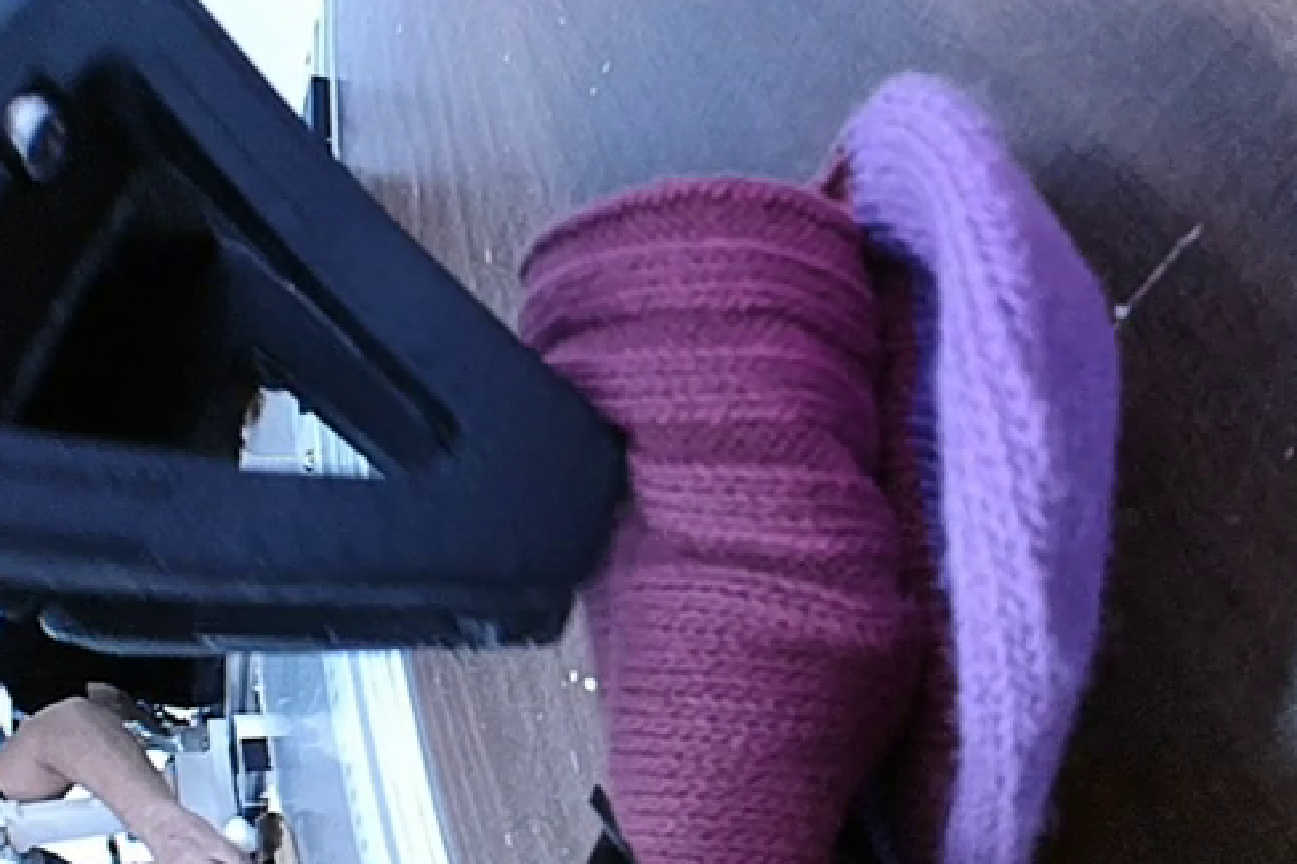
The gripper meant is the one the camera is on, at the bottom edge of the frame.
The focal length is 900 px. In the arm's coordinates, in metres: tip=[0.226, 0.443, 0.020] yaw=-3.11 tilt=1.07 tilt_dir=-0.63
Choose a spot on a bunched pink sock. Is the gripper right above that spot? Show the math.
Bunched pink sock: pixel (737, 509)
Spot straight below the gripper: (821, 802)
Error right in the image ~ 0.019 m, ignoring height (the point only appears left of the landing spot because of the viewpoint)
Error up in the image ~ 0.037 m
Image right, in the arm's axes = (cos(yaw), sin(yaw)) = (cos(-3.11), sin(-3.11)) = (-1.000, -0.032)
Image up, in the arm's axes = (-sin(yaw), cos(yaw)) = (0.032, -1.000)
Move = error right * image right + error up * image up = 0.019 * (-1.000, -0.032) + 0.037 * (0.032, -1.000) = (-0.018, -0.038) m
Target = tip + move = (0.226, 0.443) + (-0.018, -0.038) = (0.208, 0.405) m
Length of the move = sqrt((-0.018)**2 + (-0.038)**2) = 0.042 m
Lined up (within 0.02 m)? 0.042 >= 0.02, so no
